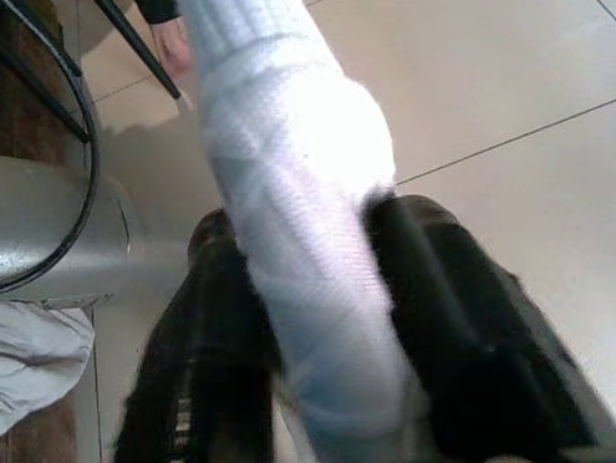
Measured from the camera, the white fabric at [298, 264] is 2.4 in away.
Of the pair the surface at [162, 259] and the surface at [245, 257], the one farther out is the surface at [162, 259].
Seen from the camera, the surface at [362, 188] lies at a depth of 2.7 in.
The front-to-back separation from the surface at [543, 232] back to the surface at [46, 143] is 5.4 in.
The distance from the camera to the surface at [90, 295] comes out to 12.2 in.
The depth of the surface at [462, 101] is 35.3 in.
A string stretched from the surface at [46, 143] to the white fabric at [298, 264] would measure 37.6 in.
Going straight from the surface at [90, 295] to the surface at [462, 101] covers 30.2 in.
